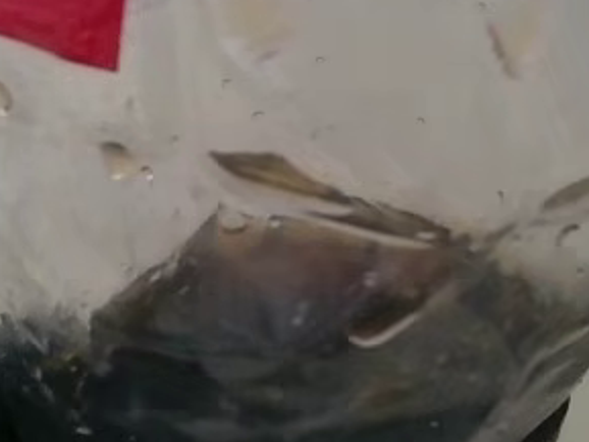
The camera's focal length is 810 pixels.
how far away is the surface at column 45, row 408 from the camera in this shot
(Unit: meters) 0.076 meters
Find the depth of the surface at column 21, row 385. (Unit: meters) 0.077 meters
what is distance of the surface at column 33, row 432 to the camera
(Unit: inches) 3.1 inches
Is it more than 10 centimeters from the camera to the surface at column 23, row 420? No
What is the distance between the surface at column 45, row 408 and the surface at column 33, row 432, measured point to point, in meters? 0.004 meters
